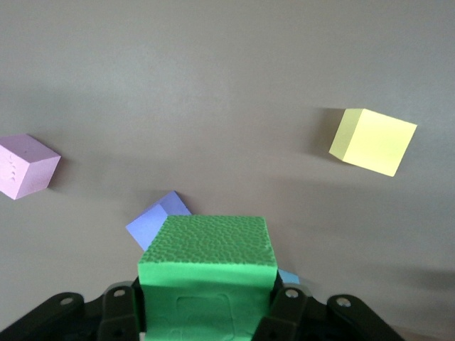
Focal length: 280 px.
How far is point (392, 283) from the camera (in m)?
0.402
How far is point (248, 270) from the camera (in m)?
0.115
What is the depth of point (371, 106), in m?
0.352
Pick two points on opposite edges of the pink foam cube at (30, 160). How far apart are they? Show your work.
Real span ≈ 8.4 cm
Endpoints: (30, 136), (30, 193)
Span in pixels = 193 − 136 = 57 px
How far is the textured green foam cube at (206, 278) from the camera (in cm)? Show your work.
Real span ≈ 5.8 cm
Endpoints: (139, 278), (275, 278)
Span in pixels = 275 − 139 = 136 px
Distance = focal length × real span / span in pixels = 280 × 5.8 / 136 = 11.9 cm
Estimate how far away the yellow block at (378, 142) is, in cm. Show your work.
Real span ≈ 7.8 cm
Endpoints: (338, 130), (404, 150)
Span in pixels = √((404 − 338)² + (150 − 130)²) = 69 px
Distance = focal length × real span / span in pixels = 280 × 7.8 / 69 = 31.7 cm
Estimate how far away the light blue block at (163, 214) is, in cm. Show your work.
Real span ≈ 8.0 cm
Endpoints: (134, 238), (181, 201)
Span in pixels = √((181 − 134)² + (238 − 201)²) = 60 px
Distance = focal length × real span / span in pixels = 280 × 8.0 / 60 = 37.3 cm
